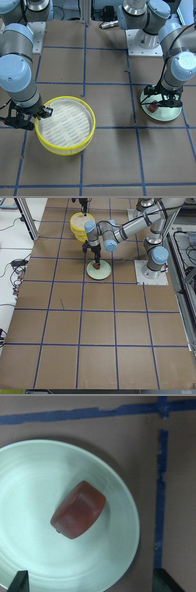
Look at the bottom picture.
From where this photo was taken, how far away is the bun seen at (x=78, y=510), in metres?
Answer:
0.186
